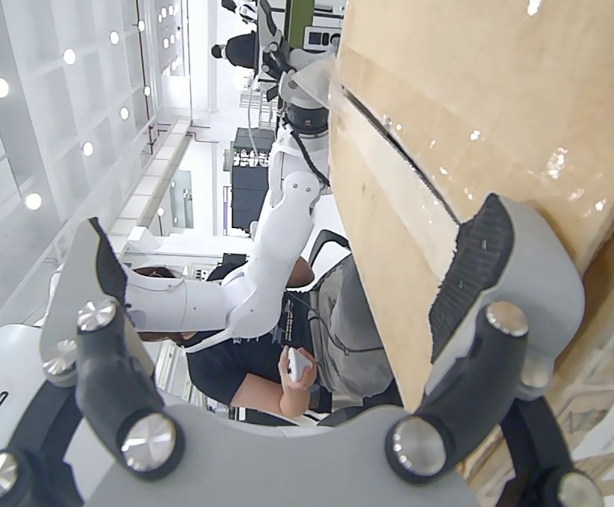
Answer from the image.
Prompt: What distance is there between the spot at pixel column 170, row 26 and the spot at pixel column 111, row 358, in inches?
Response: 303.2 inches

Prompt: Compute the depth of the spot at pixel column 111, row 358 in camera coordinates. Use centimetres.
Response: 7.3 centimetres

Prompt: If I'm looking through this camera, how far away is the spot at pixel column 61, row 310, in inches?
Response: 3.4 inches

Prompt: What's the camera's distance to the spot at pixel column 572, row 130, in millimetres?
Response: 76 millimetres

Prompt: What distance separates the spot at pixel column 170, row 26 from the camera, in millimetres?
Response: 5952 millimetres

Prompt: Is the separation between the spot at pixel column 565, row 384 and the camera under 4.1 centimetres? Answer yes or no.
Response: no

